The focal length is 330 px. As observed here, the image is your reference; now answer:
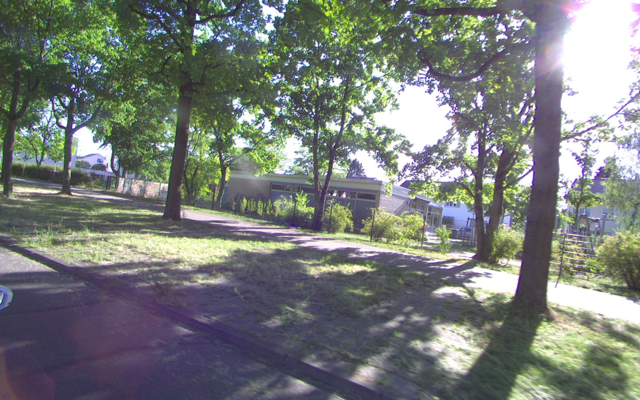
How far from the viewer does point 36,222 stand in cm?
898

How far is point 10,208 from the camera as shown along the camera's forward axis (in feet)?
37.2

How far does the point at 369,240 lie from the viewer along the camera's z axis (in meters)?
17.9

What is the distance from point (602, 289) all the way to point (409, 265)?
5645 mm

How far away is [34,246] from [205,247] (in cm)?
327

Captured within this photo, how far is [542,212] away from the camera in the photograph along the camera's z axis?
225 inches

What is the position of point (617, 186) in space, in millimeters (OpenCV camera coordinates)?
(24505, -1761, 27232)

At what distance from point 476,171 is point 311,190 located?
47.6 ft

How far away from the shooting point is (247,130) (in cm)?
2391

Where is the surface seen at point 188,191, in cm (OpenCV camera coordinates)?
(-1033, -134, 2548)

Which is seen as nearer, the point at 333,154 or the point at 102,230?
the point at 102,230

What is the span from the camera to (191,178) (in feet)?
83.9

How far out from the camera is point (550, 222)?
18.6 feet

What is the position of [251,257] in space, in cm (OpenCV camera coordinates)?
(-164, 111, 778)

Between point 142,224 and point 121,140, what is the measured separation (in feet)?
74.5

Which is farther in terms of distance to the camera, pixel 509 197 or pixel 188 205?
pixel 188 205

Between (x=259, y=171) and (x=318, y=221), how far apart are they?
28.9ft

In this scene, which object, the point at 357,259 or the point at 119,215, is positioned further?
the point at 119,215

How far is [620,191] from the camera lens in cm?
2852

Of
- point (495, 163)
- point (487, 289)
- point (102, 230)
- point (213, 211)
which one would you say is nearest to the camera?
point (487, 289)

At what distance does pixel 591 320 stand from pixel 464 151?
11.8 meters

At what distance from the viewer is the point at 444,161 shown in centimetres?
1579

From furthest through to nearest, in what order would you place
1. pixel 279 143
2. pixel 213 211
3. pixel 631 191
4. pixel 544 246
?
pixel 631 191, pixel 279 143, pixel 213 211, pixel 544 246
